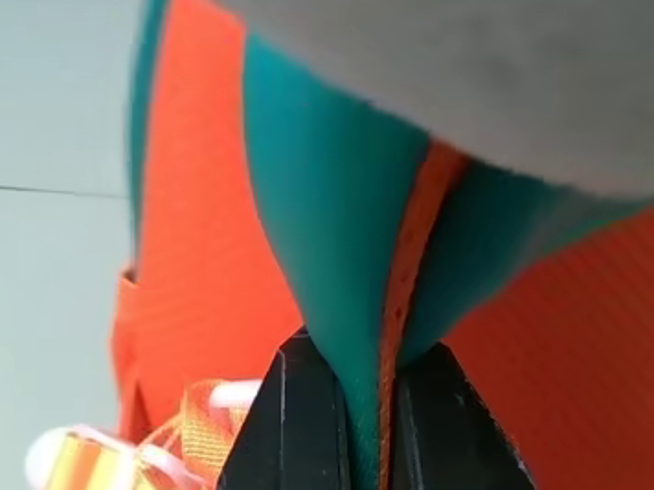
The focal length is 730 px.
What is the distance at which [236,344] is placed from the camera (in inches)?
6.42

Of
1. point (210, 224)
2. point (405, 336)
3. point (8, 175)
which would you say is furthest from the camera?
point (8, 175)

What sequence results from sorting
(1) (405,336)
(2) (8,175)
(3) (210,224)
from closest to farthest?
(1) (405,336)
(3) (210,224)
(2) (8,175)

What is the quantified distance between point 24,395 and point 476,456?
264 millimetres

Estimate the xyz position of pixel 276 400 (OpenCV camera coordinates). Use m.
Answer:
(-0.007, 0.022, 0.101)

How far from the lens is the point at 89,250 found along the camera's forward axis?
395 mm

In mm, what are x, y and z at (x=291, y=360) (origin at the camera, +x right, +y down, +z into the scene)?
(-5, 17, 108)

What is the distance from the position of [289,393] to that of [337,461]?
0.047 feet

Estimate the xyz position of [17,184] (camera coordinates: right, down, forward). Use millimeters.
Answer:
(-191, -37, 449)

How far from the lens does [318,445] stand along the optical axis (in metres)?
0.092

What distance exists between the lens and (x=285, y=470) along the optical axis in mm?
88

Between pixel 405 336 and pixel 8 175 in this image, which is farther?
pixel 8 175

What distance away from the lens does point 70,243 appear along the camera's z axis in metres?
0.400

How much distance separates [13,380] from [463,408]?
268 mm

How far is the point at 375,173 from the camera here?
9.1 centimetres

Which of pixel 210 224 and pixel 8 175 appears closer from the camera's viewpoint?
pixel 210 224

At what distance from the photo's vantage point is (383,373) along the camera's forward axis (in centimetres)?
10.0

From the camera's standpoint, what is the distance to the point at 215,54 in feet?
0.494

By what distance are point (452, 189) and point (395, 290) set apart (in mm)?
15

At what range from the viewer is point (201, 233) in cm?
16.2

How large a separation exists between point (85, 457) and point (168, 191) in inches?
2.68
